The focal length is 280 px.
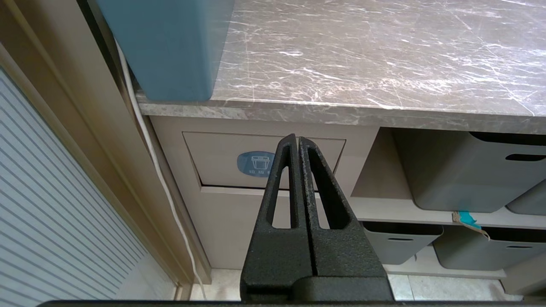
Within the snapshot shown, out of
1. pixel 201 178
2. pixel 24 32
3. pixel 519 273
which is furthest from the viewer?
pixel 519 273

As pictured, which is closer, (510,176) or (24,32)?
(24,32)

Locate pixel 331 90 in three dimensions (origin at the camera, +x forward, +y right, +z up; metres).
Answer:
(0.432, 0.090, 0.103)

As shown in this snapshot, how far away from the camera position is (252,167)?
0.606 metres

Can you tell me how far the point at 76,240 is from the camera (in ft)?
1.466

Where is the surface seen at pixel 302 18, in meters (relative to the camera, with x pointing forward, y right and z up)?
(0.597, 0.063, 0.296)

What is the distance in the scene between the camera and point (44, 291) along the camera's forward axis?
389mm

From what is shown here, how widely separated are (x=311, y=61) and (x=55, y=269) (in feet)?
1.686

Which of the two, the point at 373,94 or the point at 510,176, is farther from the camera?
the point at 510,176

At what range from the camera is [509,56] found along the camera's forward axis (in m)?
0.520

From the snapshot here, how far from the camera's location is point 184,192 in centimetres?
67.2

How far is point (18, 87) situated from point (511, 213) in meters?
1.108

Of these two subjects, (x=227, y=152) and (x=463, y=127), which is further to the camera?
(x=227, y=152)

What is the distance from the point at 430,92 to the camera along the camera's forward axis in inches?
17.27

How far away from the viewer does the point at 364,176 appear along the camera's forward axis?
0.864m

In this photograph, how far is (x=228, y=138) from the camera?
0.526 metres

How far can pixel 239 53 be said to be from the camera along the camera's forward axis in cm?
49.3

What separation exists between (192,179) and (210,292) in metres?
0.639

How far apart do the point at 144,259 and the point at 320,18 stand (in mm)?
703

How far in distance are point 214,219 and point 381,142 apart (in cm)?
61.1

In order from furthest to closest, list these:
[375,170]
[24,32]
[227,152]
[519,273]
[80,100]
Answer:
[519,273]
[375,170]
[227,152]
[80,100]
[24,32]

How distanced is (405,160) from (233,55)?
0.642 meters

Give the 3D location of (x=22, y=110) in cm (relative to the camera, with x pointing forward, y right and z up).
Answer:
(33.7, -30.3, 5.6)
